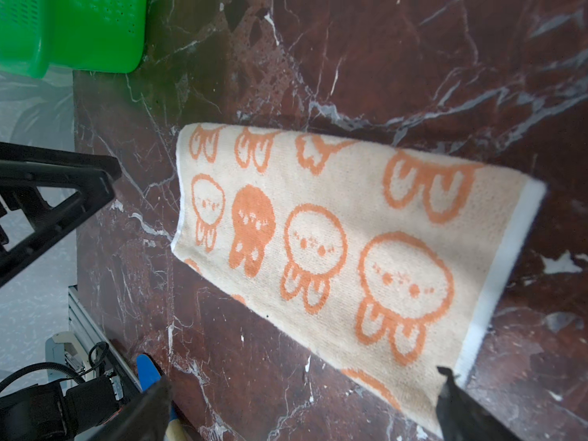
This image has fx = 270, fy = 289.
[request] The towel @ column 363, row 241 sideways from the fingers: how far?
[reply] 3.7 cm right.
[request] How far past the fingertips, in the pointing direction, is the towel @ column 363, row 241?
[reply] Approximately 7.1 cm.
[request] In the image, to point at the towel @ column 363, row 241, up or down for the end effector?
[reply] Up.
